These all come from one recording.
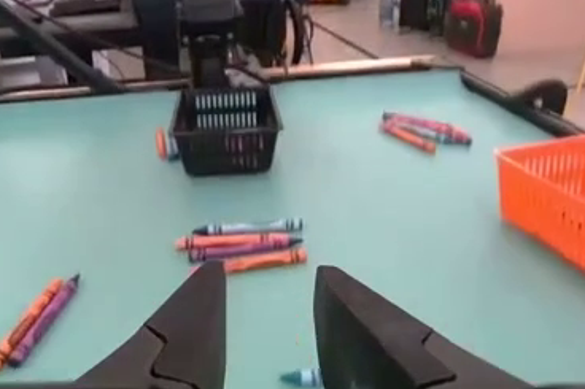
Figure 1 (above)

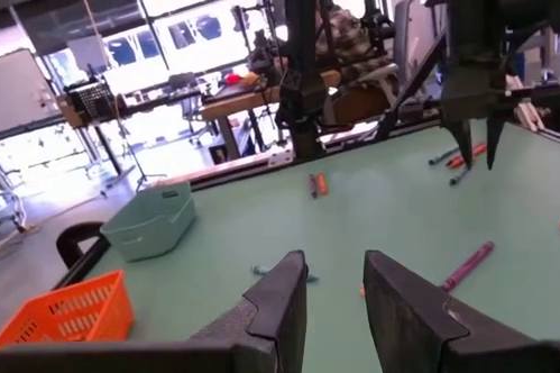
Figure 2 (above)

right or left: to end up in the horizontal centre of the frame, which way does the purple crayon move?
left

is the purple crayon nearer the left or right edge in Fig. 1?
left

